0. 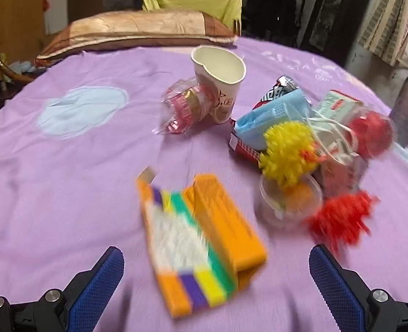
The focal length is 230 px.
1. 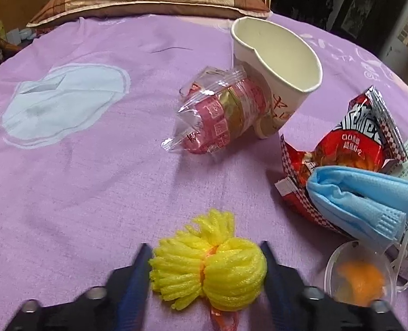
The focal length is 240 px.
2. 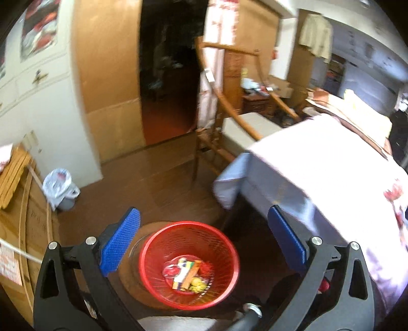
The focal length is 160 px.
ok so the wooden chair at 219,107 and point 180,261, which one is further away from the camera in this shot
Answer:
Farther: the wooden chair at 219,107
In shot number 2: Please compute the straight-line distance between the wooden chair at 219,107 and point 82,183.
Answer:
Somewhere around 116.5 cm.
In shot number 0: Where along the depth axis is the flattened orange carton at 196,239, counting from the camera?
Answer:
Maybe 14.4 cm.
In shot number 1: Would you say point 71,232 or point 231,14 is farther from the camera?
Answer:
The farther one is point 231,14.
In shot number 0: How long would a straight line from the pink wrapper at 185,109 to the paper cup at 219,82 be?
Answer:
I'd say 4.7 cm.
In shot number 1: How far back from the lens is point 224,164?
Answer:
I'd estimate 17.6 cm.
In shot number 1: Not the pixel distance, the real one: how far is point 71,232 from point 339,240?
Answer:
roughly 18.2 cm
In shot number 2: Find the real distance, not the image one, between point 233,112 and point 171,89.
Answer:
Roughly 302.8 cm in a straight line.
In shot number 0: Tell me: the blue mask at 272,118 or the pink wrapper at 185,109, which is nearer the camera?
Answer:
The blue mask.
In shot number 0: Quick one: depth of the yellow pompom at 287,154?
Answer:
The yellow pompom at 287,154 sits about 15.2 cm away.
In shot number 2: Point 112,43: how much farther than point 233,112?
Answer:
15.6 cm behind.
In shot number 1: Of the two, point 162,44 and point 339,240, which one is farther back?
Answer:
Point 162,44 lies farther out.
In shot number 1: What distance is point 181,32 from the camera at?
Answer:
The depth is 37.0 cm.
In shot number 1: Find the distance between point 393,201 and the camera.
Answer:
9.0 cm.
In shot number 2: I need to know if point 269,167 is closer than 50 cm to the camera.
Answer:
yes
